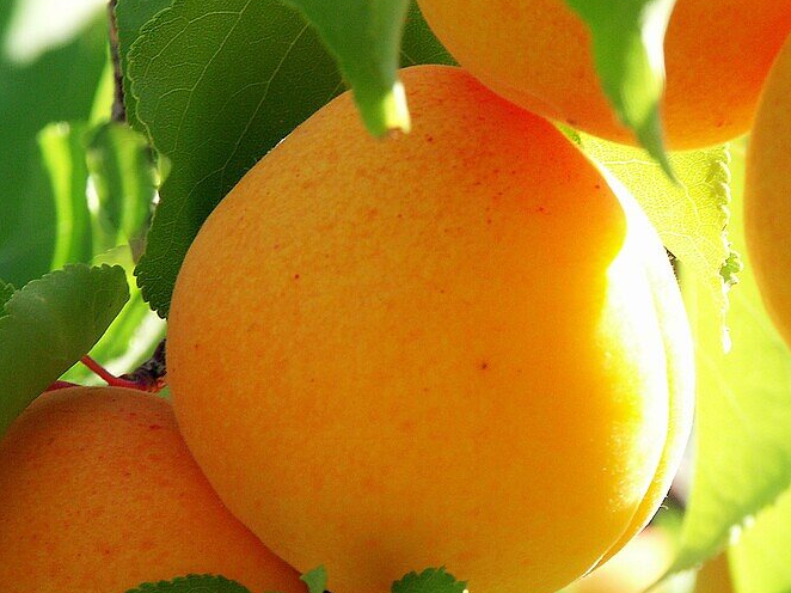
Query: What's the actual width across the apricot at x=433, y=350, in centimeters?
Result: The apricot at x=433, y=350: about 4 centimetres.
Query: Which of the apricot at x=433, y=350 and the green leaf at x=746, y=409 is the camera farther from?
Result: My answer is the green leaf.
Query: Estimate how far the green leaf at x=746, y=409 lies from the apricot at x=433, y=350 in the physical scene. Measure in centimeters.
Result: ~7 centimetres
